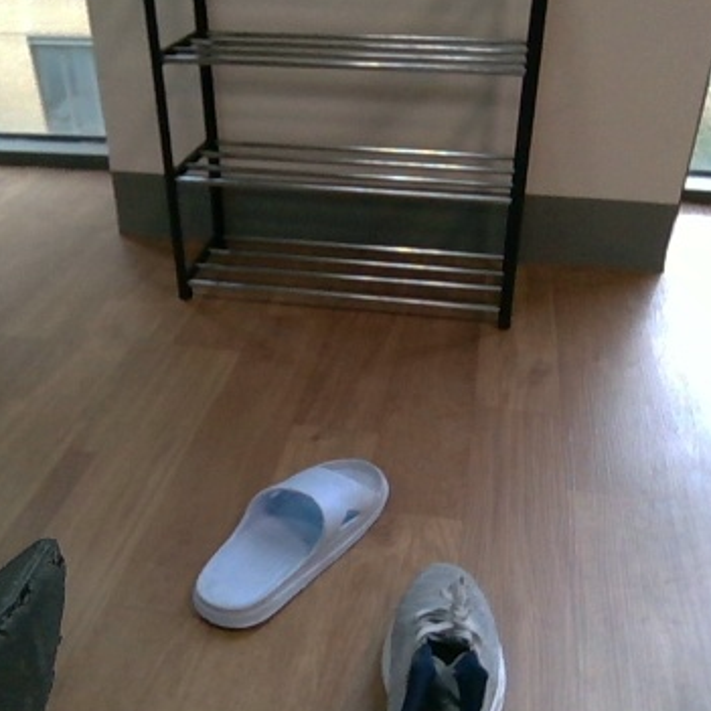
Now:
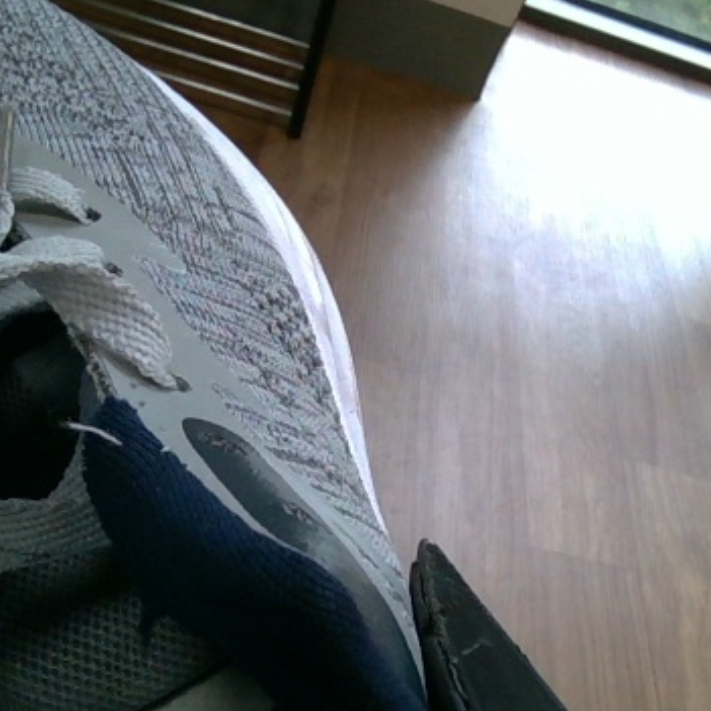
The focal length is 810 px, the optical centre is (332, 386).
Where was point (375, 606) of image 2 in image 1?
on the gripper
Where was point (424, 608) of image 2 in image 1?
on the gripper
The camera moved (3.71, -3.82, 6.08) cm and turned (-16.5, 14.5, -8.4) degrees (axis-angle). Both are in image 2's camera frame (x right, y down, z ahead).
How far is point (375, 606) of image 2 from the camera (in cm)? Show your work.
Same point in image 1: it moves with the camera, so can't triangulate
Estimated depth ≈ 7.8 cm
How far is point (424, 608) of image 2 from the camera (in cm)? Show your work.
Same point in image 1: it moves with the camera, so can't triangulate
Estimated depth ≈ 8.1 cm
